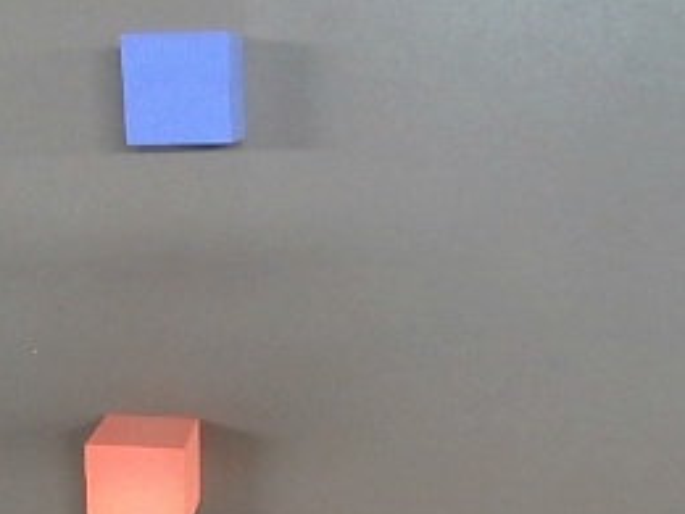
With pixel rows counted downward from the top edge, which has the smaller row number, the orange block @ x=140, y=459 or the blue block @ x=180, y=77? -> The blue block.
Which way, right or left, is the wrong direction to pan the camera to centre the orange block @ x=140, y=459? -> Right.
